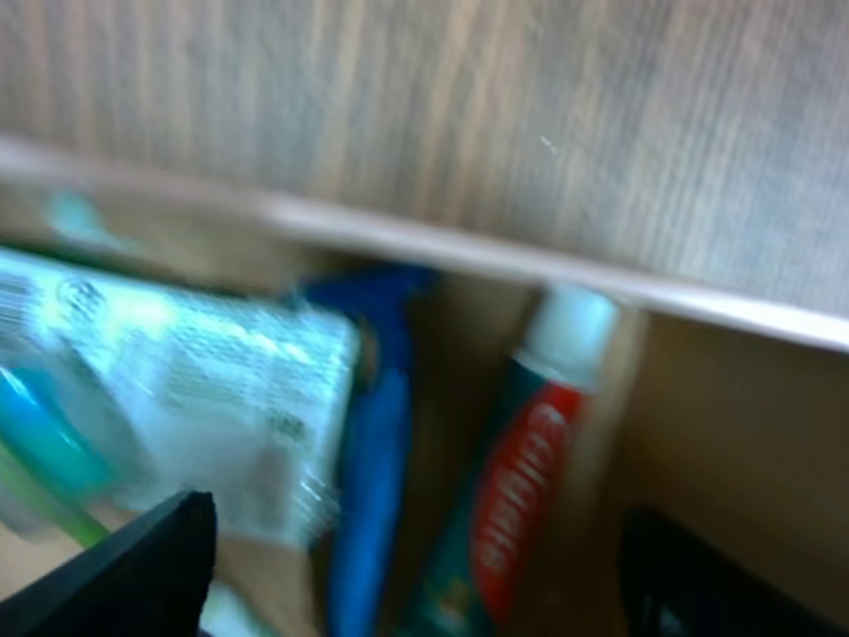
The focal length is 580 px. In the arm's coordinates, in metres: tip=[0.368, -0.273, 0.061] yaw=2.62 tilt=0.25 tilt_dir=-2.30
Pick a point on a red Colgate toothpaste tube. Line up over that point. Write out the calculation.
Red Colgate toothpaste tube: at (466, 600)
Spot straight below the gripper: (403, 425)
Gap right in the picture ≈ 0.015 m
Gap up in the picture ≈ -0.047 m
Picture right, in the arm's axes = (cos(yaw), sin(yaw)) = (cos(2.62), sin(2.62)) = (-0.867, 0.498)
Picture up, in the arm's axes = (-sin(yaw), cos(yaw)) = (-0.498, -0.867)
Move = gap right × picture right + gap up × picture up = 0.015 × (-0.867, 0.498) + (-0.047) × (-0.498, -0.867) = (0.010, 0.048) m
New position = tip + move = (0.368, -0.273) + (0.010, 0.048) = (0.378, -0.225) m
Distance to move = √(0.010² + 0.048²) = 0.049 m
Lined up already (within 0.02 m)? 0.049 ≥ 0.02, so no
